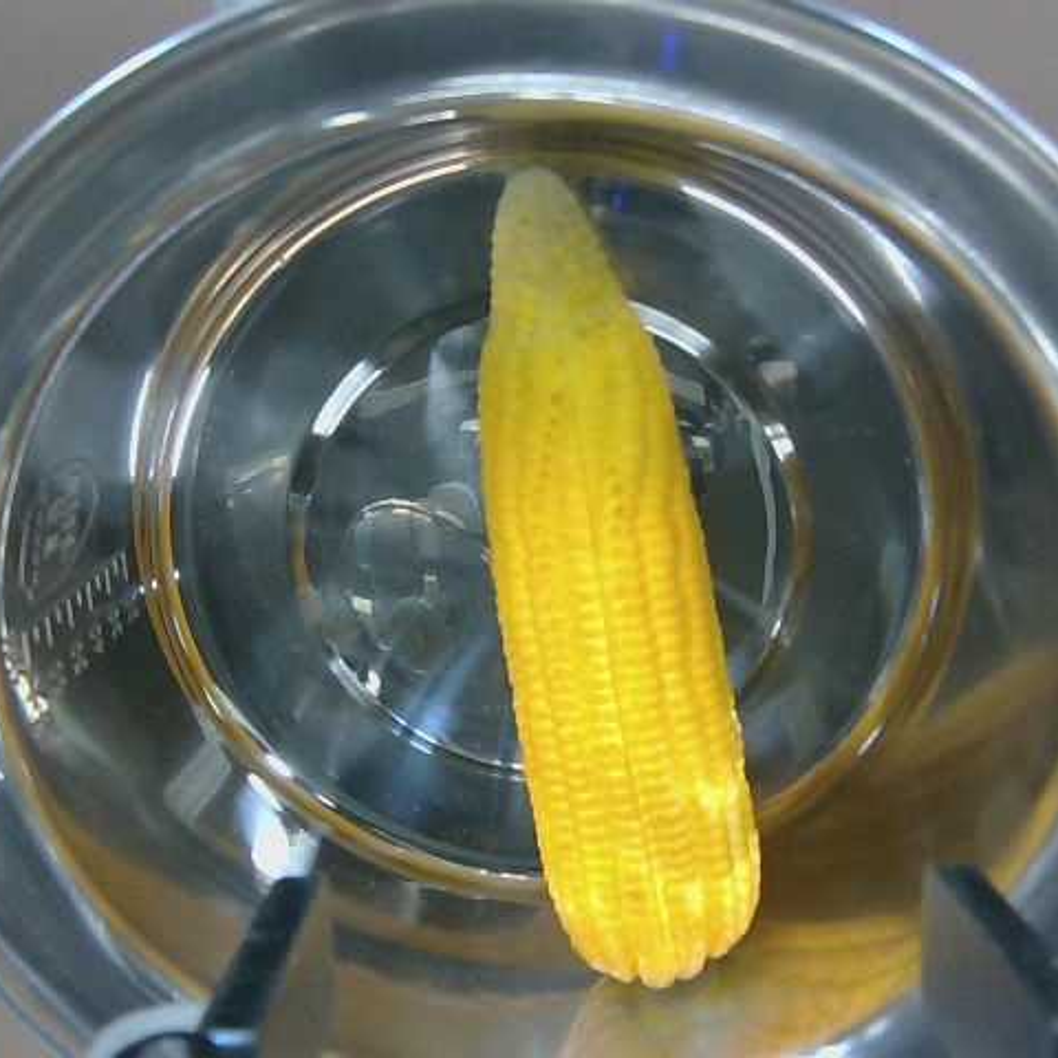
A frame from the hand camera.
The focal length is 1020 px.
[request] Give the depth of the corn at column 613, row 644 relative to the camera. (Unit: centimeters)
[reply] 20.3 centimeters.
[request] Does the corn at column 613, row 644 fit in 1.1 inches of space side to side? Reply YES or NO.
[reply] NO.
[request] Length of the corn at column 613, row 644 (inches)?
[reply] 7.0 inches.
